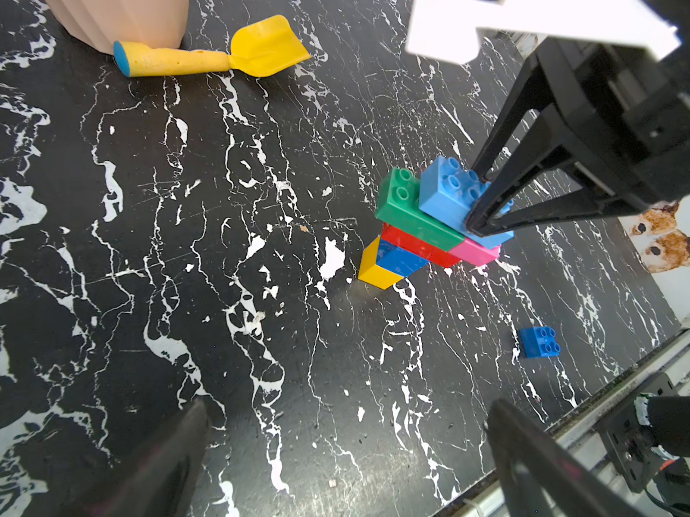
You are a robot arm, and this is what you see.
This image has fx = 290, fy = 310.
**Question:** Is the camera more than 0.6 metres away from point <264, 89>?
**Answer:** no

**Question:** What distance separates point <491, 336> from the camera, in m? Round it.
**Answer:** The distance between the lens and point <491, 336> is 0.33 metres.

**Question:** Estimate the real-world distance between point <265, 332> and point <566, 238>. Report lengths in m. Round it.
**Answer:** Point <566, 238> lies at a distance from point <265, 332> of about 0.50 metres.

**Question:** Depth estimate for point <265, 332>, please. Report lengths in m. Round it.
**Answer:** Measured from the camera, point <265, 332> is 0.24 metres away.

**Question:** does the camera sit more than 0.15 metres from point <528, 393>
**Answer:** yes

